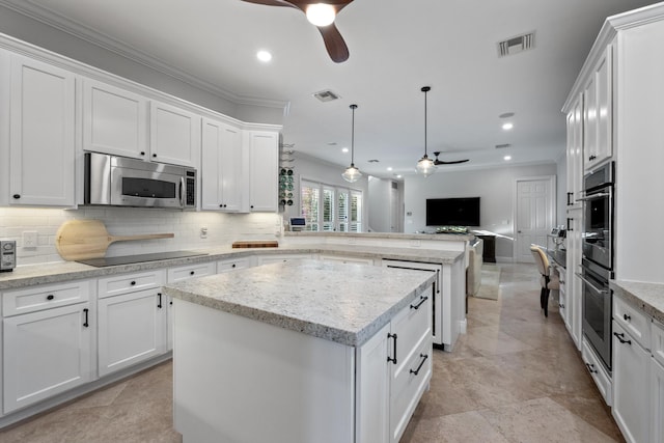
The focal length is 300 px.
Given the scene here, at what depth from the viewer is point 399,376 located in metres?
1.37

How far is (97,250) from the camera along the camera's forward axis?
2527 mm

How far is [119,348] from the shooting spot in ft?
7.28

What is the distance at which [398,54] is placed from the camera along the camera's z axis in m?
2.83

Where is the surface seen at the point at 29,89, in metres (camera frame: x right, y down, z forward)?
(-2.05, -0.89, 2.02)

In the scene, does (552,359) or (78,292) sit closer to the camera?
(78,292)

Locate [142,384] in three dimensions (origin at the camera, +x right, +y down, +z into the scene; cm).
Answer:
(-142, 122, 224)

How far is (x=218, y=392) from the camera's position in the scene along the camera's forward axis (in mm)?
1319

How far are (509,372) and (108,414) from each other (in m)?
2.89

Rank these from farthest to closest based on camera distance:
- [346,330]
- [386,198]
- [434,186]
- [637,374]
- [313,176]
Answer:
[386,198] → [434,186] → [313,176] → [637,374] → [346,330]

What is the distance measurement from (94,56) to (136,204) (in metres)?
1.34

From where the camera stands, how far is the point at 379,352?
1.13m

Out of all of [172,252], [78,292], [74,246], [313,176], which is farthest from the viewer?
[313,176]

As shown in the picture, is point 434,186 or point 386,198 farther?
point 386,198

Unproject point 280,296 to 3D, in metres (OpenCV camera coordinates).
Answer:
(-0.23, 0.33, 1.31)

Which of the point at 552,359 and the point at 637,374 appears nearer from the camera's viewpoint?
the point at 637,374

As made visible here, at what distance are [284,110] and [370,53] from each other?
1.61 metres

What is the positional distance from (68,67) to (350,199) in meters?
7.44

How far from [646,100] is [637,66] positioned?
20 centimetres

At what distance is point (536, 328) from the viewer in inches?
130

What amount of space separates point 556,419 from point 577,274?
1.19 m

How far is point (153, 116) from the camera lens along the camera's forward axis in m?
2.72

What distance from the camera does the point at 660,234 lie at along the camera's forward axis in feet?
5.25
